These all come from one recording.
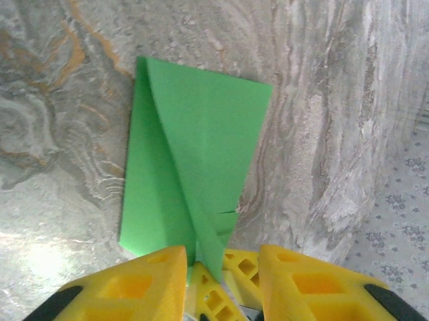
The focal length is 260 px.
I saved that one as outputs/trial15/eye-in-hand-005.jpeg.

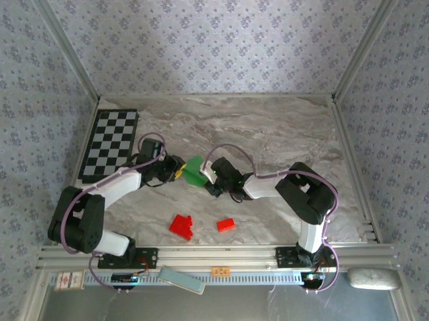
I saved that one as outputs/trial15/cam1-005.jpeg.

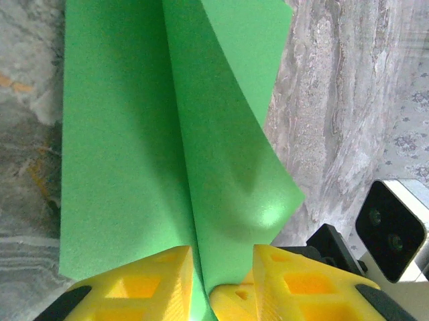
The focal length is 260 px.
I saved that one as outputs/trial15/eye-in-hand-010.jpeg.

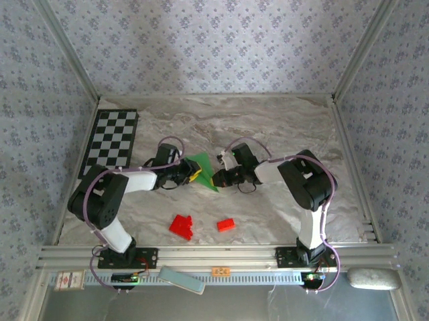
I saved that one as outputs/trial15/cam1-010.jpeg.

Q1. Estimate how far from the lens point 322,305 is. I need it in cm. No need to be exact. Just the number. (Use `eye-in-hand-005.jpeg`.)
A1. 6

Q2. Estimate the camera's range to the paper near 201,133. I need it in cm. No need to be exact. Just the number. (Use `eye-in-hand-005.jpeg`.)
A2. 16

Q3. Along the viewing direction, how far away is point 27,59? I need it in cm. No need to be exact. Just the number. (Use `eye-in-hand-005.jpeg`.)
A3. 9

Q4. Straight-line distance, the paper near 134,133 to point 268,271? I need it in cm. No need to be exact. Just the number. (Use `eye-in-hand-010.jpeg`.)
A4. 6

